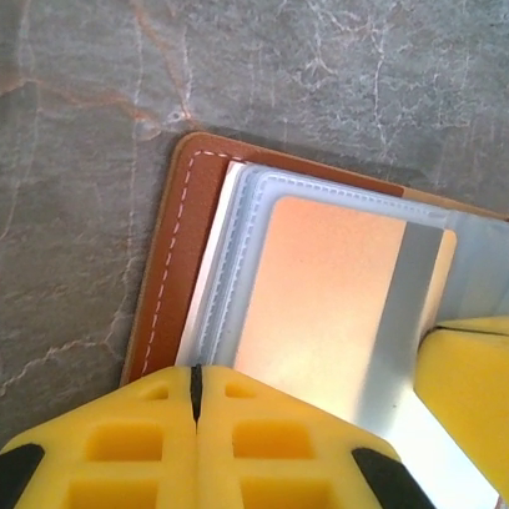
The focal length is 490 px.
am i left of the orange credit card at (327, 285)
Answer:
yes
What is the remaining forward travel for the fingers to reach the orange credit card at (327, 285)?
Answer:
Roughly 16 millimeters.
